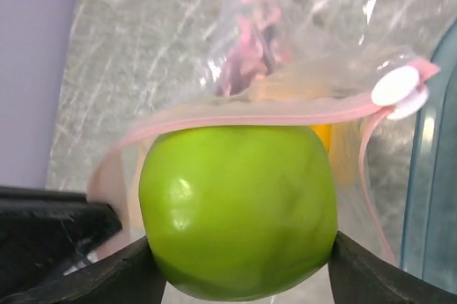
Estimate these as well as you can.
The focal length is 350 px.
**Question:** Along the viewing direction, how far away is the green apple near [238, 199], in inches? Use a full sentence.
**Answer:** From where the picture was taken, the green apple near [238, 199] is about 4.2 inches away.

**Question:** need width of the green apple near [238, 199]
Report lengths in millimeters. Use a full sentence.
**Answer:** The green apple near [238, 199] is approximately 66 millimeters in width.

